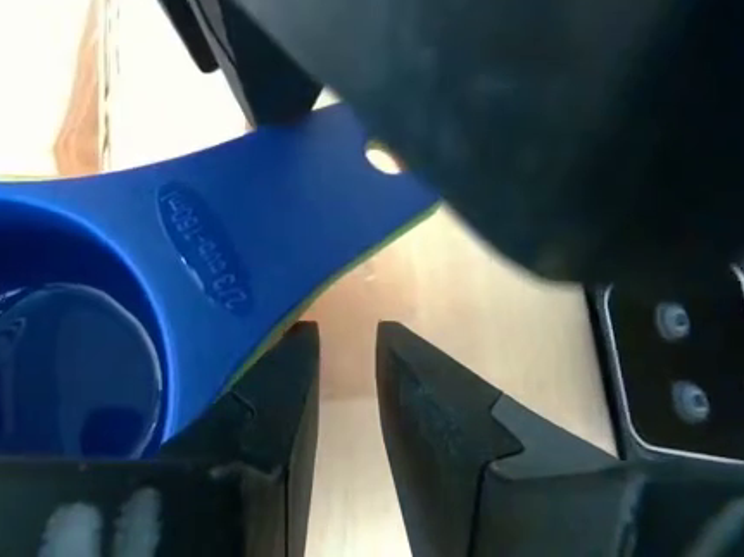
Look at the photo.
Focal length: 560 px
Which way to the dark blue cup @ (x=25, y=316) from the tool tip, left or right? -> left
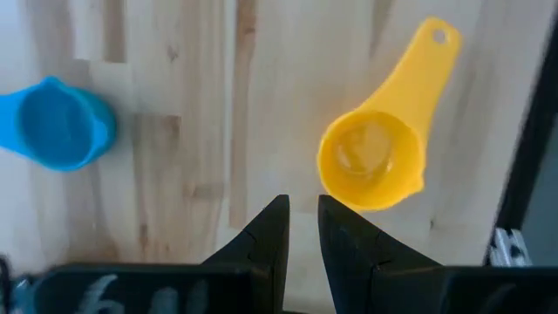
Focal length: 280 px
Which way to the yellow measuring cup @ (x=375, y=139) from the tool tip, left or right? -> right
